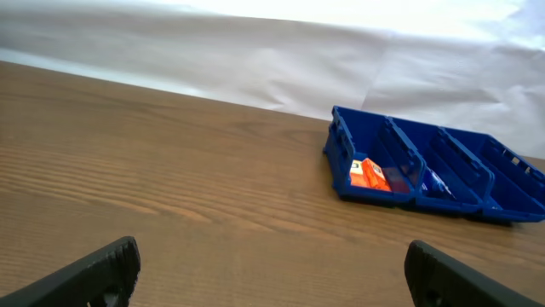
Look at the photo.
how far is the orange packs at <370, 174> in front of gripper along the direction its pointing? ~290 millimetres
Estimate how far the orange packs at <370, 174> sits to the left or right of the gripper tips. 136 millimetres to the right
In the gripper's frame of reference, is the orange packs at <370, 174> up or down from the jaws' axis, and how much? 134 millimetres down
